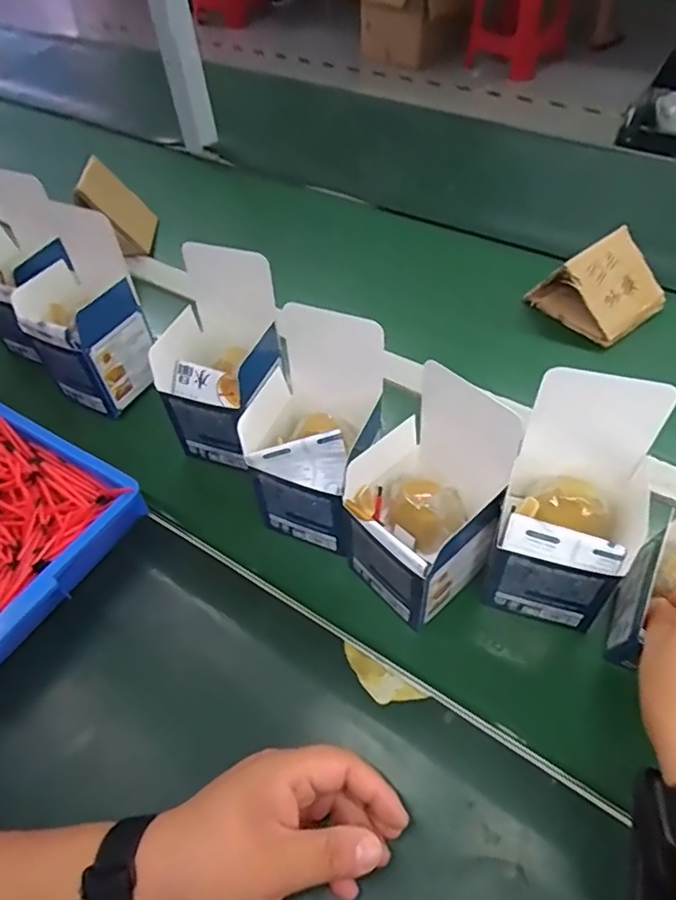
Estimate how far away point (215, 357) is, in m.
0.484
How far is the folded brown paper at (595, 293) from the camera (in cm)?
64.3
